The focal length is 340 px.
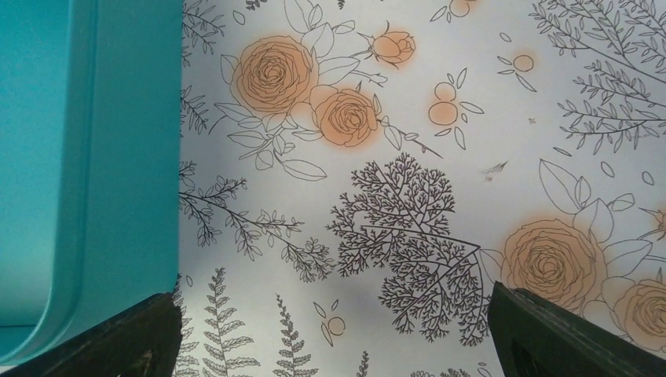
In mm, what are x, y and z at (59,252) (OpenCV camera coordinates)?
(-76, 17, 92)

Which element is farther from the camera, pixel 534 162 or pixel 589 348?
pixel 534 162

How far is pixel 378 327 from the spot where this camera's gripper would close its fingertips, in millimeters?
52

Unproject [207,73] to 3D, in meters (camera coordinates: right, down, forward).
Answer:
(-0.061, -0.057, 0.162)

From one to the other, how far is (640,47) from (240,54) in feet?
0.587

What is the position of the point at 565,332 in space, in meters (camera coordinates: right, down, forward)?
(0.047, 0.029, 0.068)

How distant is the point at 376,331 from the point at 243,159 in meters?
0.095

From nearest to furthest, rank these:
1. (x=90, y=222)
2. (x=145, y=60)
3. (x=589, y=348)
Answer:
(x=589, y=348), (x=90, y=222), (x=145, y=60)

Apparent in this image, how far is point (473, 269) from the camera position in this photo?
0.139 m

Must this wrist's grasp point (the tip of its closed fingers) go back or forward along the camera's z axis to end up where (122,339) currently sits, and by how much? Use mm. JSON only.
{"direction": "back", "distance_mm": 23}

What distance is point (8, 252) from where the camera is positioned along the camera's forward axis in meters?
0.154

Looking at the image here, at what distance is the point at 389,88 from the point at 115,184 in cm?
11.5

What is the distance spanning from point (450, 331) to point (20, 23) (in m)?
0.253

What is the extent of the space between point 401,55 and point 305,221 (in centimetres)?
8.8

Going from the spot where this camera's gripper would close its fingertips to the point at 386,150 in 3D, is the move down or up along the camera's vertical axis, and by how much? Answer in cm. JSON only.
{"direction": "up", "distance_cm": 5.2}

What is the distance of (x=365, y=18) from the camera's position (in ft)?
0.521

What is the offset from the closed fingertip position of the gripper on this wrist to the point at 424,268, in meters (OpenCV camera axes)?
(0.036, -0.002, 0.045)

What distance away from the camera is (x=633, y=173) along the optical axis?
0.453ft

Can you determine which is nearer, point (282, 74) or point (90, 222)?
point (90, 222)

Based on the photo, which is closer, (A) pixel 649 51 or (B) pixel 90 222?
(B) pixel 90 222

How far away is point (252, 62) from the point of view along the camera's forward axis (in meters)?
0.161

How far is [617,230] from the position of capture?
136mm

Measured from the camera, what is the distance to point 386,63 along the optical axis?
155 millimetres

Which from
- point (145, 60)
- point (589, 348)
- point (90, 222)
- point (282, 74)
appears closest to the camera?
point (589, 348)

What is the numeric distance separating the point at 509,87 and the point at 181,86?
152mm

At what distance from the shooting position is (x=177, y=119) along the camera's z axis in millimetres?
158

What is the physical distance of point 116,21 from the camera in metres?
0.115
